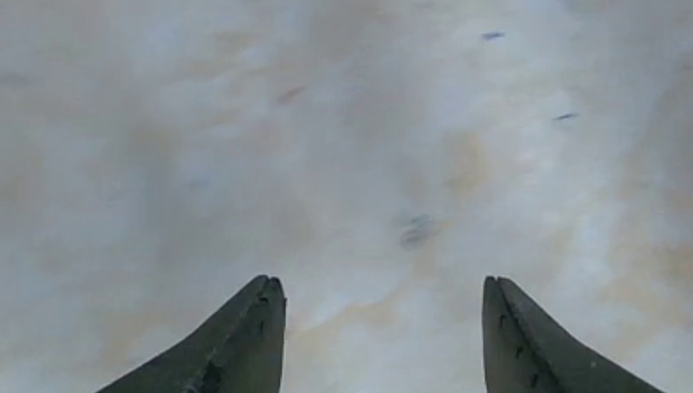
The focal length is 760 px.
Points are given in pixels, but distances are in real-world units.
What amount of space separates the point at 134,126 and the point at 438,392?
0.12 meters

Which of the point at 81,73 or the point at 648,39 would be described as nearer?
the point at 81,73

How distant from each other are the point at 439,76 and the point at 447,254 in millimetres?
54

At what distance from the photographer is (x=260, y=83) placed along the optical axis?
0.21 meters

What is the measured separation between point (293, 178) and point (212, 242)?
3.0 cm

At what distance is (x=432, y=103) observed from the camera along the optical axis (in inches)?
8.78

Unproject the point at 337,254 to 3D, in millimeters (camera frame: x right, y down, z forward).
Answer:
(-2, 17, 227)

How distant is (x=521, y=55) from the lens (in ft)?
0.74

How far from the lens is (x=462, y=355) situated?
239 millimetres

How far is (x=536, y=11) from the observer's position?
8.77 inches

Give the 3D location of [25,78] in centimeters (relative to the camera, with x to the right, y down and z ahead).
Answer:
(-8.5, -3.1, 20.6)

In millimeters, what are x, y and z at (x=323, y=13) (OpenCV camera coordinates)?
(-6, -51, 214)

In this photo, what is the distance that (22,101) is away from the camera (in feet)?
0.68

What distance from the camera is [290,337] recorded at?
0.23m

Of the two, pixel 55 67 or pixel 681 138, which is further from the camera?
pixel 681 138

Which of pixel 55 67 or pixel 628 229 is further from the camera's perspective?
pixel 628 229

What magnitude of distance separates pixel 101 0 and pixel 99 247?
0.07 meters

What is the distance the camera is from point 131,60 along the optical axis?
0.21 m

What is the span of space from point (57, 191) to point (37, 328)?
4.0 cm

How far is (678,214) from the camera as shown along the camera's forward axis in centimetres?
24.1

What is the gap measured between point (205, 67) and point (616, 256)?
140mm
